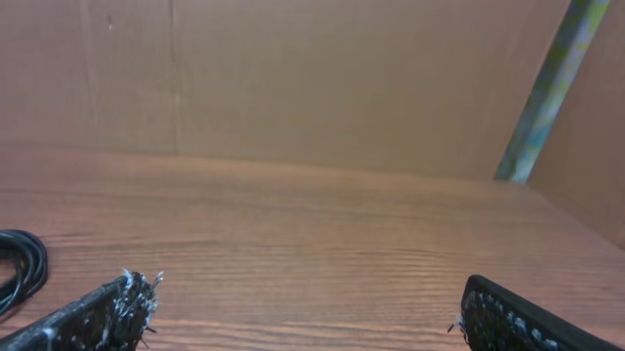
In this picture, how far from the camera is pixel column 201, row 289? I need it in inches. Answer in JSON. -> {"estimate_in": 12.8}
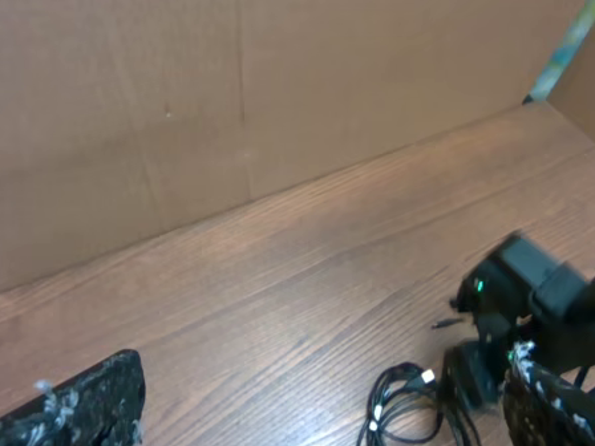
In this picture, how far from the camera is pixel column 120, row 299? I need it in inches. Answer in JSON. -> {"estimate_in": 25.4}
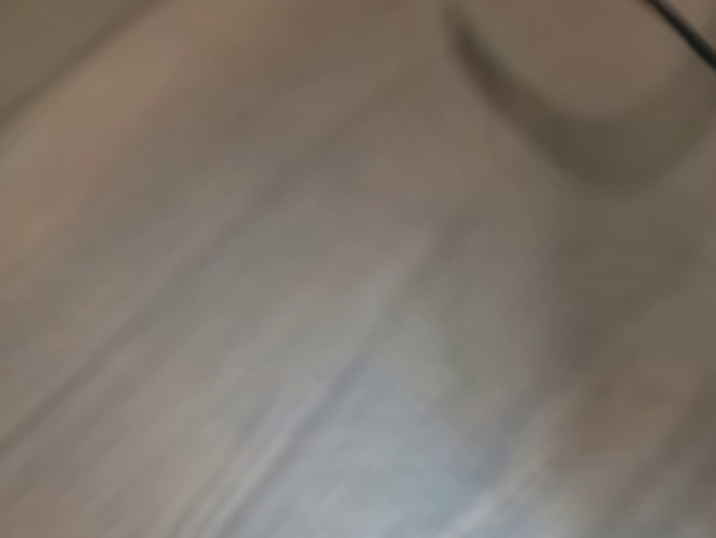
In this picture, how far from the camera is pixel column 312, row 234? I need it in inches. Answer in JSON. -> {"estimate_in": 23.1}
